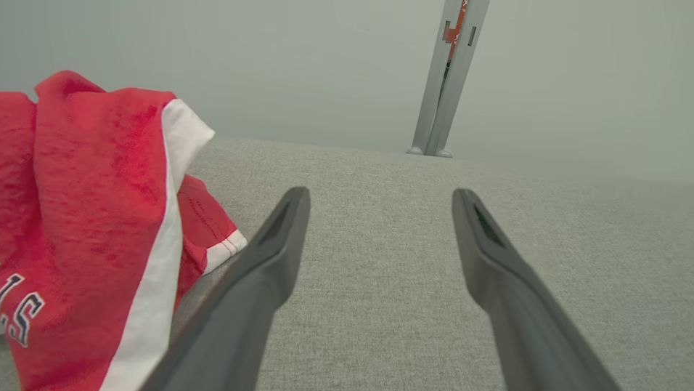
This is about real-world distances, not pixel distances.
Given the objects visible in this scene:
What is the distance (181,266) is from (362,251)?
0.13 m

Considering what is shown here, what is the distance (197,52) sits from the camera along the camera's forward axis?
25.50 inches

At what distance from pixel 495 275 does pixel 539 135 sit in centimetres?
79.2

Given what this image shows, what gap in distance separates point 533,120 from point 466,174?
1.391 feet

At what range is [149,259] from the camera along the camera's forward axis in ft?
0.61

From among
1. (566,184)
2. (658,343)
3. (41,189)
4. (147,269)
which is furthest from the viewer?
(566,184)

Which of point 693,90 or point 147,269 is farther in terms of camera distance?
point 693,90

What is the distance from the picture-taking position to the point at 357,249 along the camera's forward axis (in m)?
0.29

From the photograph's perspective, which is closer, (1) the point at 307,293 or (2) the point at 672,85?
(1) the point at 307,293

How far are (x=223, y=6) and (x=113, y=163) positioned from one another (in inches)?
21.11

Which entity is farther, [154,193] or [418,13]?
[418,13]

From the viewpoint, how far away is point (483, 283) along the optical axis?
80 millimetres

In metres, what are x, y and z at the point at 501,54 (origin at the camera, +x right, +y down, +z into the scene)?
(0.299, -0.273, 0.652)

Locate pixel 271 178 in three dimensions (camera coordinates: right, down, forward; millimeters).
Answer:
(-75, -18, 359)

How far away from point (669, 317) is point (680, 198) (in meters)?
0.29

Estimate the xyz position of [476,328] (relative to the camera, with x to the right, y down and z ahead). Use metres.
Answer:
(0.088, 0.089, 0.237)

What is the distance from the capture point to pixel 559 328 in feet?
0.20

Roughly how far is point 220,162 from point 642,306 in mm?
403

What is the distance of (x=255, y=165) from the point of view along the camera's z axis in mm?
378

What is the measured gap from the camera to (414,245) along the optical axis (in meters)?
0.29

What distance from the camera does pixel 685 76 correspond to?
0.67 m

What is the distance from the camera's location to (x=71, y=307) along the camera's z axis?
163 mm

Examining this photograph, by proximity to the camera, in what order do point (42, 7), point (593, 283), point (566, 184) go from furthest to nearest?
point (42, 7) > point (566, 184) > point (593, 283)
